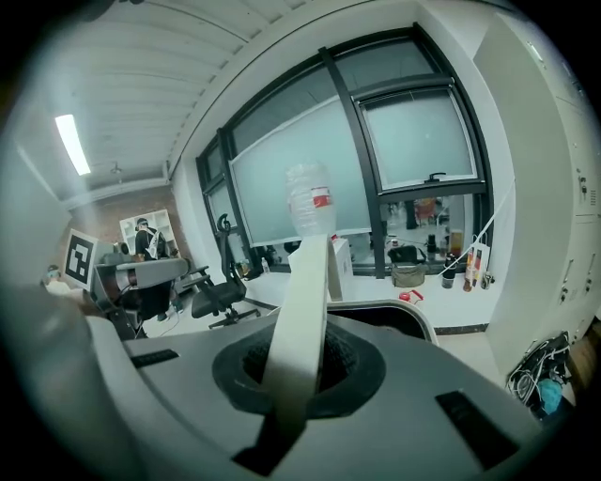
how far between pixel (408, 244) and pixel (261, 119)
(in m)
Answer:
2.16 meters
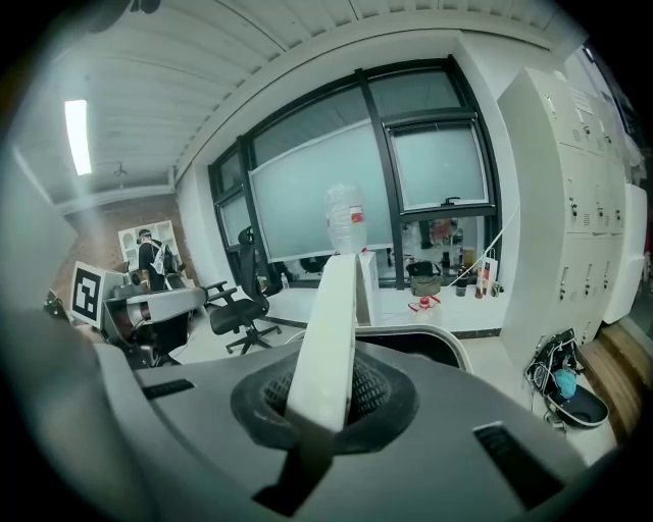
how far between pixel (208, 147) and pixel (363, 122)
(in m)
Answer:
2.21 meters
